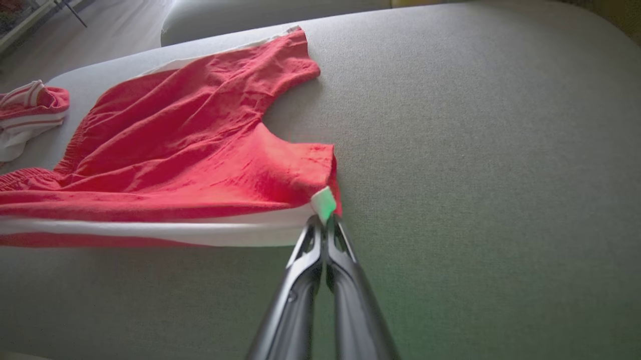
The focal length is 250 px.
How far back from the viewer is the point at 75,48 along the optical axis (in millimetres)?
1513

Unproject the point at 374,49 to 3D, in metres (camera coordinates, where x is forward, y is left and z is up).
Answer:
(0.316, -0.069, 0.195)

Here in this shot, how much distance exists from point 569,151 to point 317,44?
12.36 inches

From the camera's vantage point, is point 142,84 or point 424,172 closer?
point 424,172

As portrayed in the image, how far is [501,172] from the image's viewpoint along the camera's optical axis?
21.2 cm

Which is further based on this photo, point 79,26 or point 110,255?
point 79,26

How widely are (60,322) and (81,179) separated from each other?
15.3cm

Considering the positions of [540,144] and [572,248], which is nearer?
[572,248]

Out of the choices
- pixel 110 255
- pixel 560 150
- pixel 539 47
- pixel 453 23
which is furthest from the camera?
pixel 453 23

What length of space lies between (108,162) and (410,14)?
440 mm

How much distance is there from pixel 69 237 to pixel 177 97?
209 mm

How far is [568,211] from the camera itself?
18.9 cm

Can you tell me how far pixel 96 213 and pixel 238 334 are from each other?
0.139 m

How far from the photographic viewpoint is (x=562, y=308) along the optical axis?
0.165 meters

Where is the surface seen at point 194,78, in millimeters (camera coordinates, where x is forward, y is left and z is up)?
(310, 161, 155)

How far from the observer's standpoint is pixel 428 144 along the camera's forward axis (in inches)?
9.23

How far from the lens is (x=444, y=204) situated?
207 mm

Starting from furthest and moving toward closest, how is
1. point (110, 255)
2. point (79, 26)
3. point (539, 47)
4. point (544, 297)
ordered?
point (79, 26) > point (539, 47) > point (110, 255) > point (544, 297)

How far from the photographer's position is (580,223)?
0.184 m

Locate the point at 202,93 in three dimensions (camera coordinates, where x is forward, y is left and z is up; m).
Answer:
(0.289, 0.139, 0.126)

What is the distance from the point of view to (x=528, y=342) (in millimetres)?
165

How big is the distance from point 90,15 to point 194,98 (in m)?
2.568

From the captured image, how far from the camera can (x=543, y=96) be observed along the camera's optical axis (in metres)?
0.244
